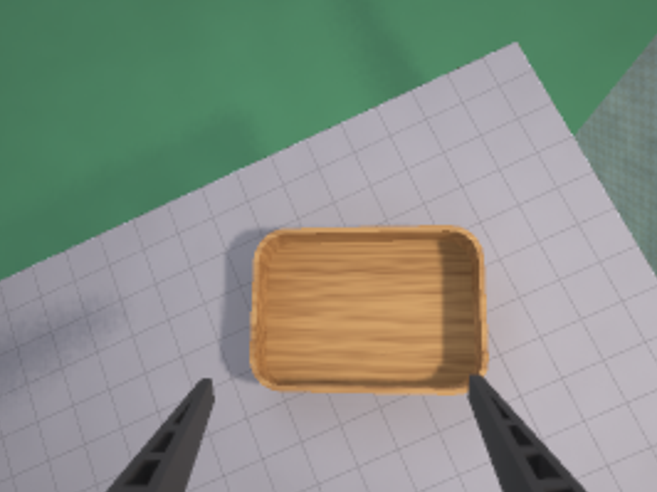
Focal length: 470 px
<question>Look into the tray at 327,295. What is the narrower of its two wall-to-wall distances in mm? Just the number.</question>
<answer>136</answer>
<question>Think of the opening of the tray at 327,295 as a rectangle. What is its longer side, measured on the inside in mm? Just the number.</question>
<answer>195</answer>
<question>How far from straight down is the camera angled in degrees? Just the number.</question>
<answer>16</answer>
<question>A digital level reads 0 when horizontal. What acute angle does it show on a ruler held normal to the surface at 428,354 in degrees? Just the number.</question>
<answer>90</answer>
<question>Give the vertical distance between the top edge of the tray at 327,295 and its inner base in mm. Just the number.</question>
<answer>37</answer>
